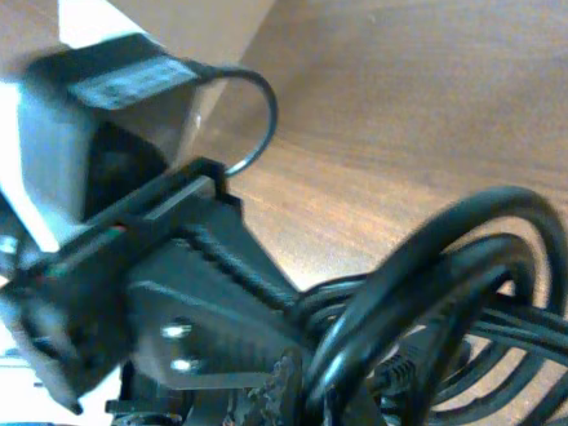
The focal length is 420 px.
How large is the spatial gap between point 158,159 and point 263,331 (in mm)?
65

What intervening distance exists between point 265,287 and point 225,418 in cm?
41.2

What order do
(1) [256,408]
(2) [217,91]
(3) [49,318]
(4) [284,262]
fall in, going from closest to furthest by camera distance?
(1) [256,408]
(3) [49,318]
(4) [284,262]
(2) [217,91]

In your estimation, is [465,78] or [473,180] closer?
[473,180]

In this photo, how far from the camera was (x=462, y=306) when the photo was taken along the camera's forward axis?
0.331ft

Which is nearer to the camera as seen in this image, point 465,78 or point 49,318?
point 49,318

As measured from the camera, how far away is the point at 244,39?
1008 millimetres

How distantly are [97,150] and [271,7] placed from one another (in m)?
1.03

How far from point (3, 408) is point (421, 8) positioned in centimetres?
69.7

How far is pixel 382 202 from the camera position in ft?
1.67

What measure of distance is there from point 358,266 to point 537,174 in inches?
8.54

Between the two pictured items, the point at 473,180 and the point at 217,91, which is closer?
the point at 473,180

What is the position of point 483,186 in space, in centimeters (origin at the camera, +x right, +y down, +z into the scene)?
(20.8, -2.8, 41.8)

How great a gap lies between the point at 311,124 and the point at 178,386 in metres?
0.57

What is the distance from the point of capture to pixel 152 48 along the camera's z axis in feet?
0.41

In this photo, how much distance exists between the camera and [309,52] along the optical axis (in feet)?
2.62

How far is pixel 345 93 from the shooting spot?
659 millimetres

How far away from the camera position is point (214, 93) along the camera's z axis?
103.4 cm

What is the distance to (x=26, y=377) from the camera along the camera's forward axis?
1.291 ft

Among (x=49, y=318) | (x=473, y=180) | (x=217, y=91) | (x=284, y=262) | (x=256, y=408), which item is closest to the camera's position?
(x=256, y=408)

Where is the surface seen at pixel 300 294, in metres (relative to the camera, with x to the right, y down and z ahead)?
(0.006, 0.029, 0.147)

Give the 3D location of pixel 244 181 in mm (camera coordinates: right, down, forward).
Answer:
(-69, -57, 766)

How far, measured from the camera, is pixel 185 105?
0.419ft
